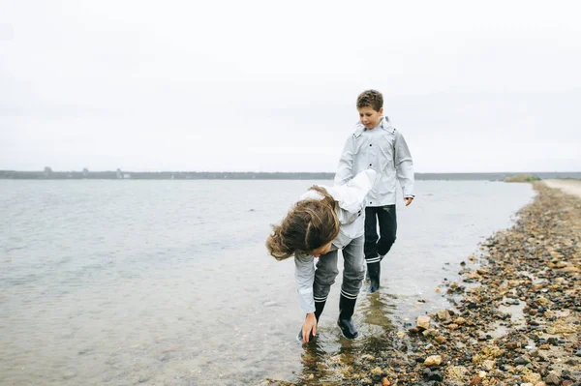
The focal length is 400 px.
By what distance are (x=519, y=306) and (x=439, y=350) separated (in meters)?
1.63

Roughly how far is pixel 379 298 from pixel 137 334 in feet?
9.48

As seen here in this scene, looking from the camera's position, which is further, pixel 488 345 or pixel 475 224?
pixel 475 224

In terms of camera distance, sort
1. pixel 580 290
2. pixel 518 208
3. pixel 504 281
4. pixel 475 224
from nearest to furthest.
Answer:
pixel 580 290
pixel 504 281
pixel 475 224
pixel 518 208

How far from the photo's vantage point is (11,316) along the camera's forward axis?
188 inches

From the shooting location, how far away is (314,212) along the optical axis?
2.97 meters

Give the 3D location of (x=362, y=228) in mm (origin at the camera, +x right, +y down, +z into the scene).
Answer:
(675, 335, 3730)

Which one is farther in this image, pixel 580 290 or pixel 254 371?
pixel 580 290

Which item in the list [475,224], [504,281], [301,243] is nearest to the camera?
[301,243]

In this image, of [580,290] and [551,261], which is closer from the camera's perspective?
[580,290]

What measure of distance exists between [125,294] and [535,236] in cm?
942

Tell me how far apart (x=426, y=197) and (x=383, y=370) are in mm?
41436

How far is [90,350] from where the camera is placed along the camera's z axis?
3703mm

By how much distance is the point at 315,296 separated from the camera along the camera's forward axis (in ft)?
12.2

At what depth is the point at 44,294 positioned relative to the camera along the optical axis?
19.2 feet

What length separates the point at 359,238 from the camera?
12.1 ft

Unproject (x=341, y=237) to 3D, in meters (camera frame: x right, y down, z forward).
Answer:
(0.44, 0.38, 3.43)

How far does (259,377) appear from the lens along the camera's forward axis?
3113mm

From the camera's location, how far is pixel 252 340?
389cm

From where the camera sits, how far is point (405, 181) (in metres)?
5.05

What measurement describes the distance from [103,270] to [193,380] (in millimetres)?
5392

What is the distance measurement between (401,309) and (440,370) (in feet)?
5.57

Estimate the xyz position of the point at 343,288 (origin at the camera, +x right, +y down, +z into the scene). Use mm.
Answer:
(512, 930, 3865)
